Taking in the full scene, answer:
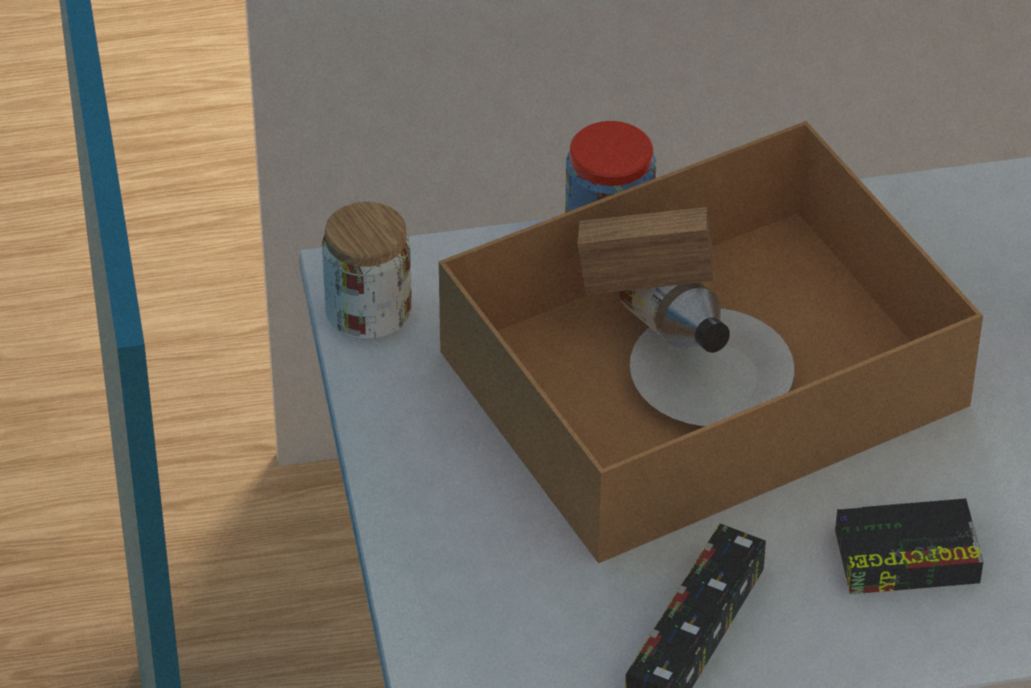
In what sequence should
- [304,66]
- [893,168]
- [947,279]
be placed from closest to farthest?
[947,279] < [304,66] < [893,168]

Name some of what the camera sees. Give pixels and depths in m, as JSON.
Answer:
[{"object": "box", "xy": [908, 546], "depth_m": 3.067}, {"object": "block", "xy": [646, 250], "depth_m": 3.191}]

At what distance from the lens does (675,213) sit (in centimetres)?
321.5

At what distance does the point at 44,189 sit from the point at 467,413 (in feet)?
4.11

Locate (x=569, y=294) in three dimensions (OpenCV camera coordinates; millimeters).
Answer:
(52, -47, 3310)

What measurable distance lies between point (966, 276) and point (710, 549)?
0.47 meters

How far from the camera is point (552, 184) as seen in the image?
375.7 cm

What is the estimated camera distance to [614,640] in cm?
303.1

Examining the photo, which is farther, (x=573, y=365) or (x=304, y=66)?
(x=304, y=66)

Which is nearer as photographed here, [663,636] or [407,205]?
[663,636]

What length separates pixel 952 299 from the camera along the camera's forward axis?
3175 mm

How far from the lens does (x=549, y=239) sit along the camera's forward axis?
324.2cm

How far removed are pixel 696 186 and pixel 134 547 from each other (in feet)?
2.25

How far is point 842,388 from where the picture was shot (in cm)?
310.5

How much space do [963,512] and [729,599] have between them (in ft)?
0.79

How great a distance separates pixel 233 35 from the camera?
14.841 ft

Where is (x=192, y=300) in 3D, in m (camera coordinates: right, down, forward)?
(-0.391, -0.053, 4.184)

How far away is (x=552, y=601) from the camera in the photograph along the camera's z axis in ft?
10.04
